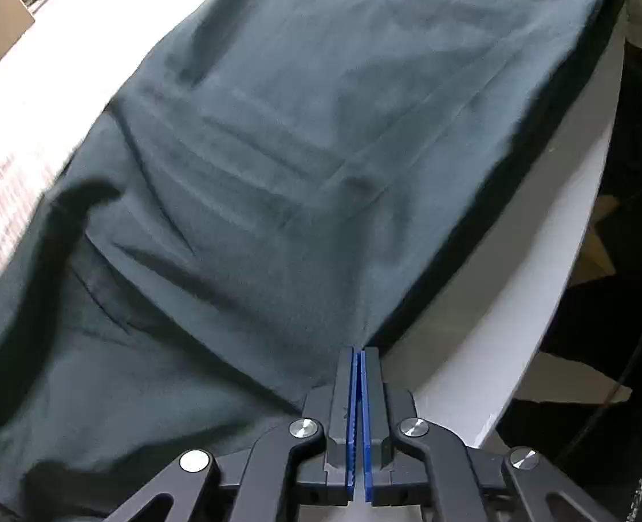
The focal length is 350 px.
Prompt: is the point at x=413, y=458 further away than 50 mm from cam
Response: Yes.

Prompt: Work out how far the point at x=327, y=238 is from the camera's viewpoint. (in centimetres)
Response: It's roughly 13.7 cm from the lens.

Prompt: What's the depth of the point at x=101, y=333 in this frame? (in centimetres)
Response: Roughly 16.0 cm from the viewpoint.

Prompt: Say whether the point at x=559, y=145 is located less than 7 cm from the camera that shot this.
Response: No.

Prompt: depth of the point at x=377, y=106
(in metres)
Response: That's 0.143 m.

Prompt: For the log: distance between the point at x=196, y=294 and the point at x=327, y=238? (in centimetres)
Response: About 6.2 cm, straight-line.

